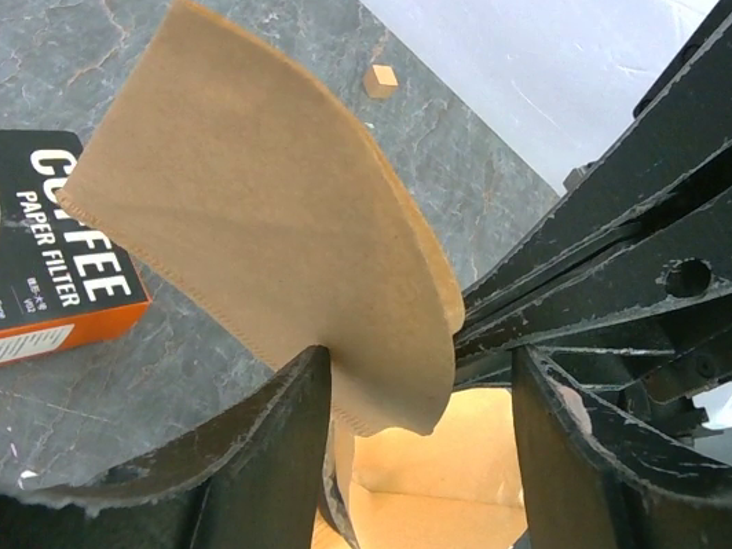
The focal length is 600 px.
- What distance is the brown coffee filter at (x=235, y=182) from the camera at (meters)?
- Around 0.122 meters.
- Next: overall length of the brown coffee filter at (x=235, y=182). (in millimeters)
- Around 87 millimeters long.
